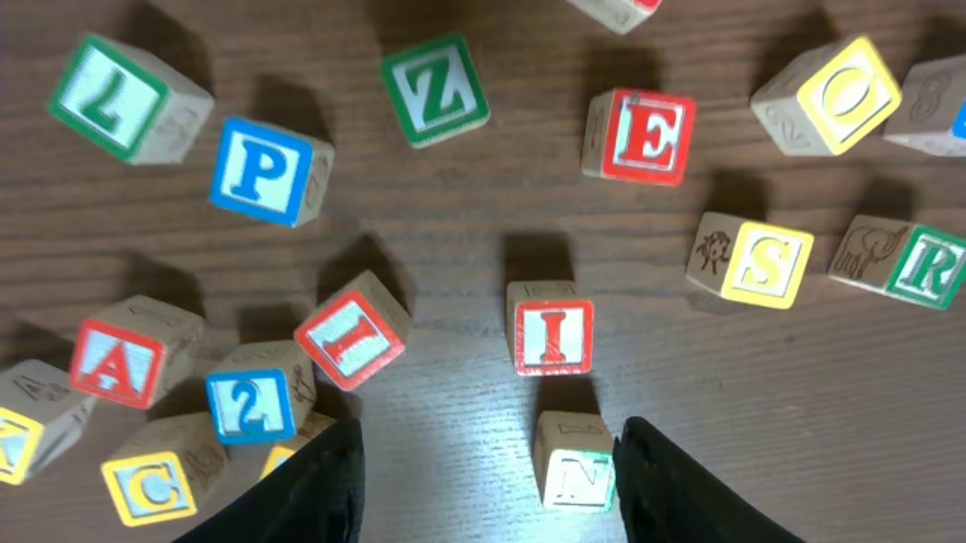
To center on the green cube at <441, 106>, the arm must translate left.
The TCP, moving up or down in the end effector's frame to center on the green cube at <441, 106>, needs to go 0.05 m up.
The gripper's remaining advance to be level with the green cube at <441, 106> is 0.10 m.
